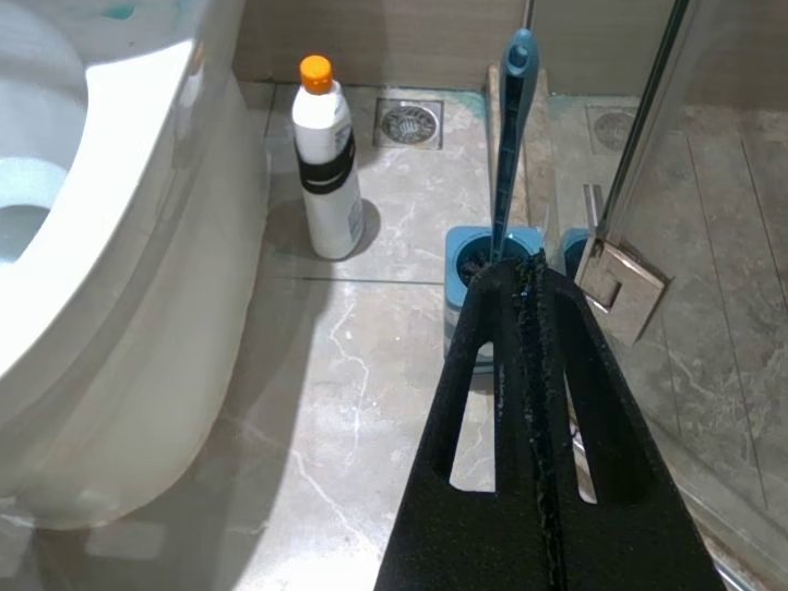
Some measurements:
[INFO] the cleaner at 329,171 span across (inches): 2.3
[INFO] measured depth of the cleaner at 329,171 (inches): 27.6
